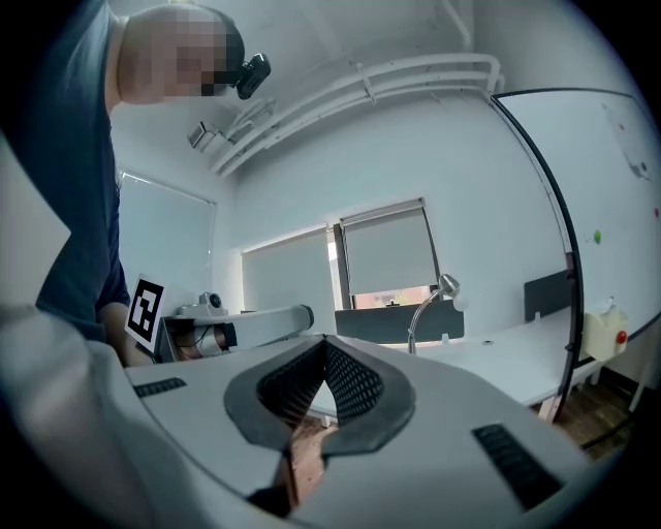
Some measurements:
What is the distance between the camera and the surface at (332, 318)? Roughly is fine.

About 4 ft.

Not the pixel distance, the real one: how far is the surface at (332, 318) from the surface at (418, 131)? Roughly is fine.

About 6 ft.

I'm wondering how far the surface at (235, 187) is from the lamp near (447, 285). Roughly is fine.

About 8 ft.

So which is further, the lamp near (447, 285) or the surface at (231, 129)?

The surface at (231, 129).

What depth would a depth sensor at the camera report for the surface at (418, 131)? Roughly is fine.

About 3 ft.

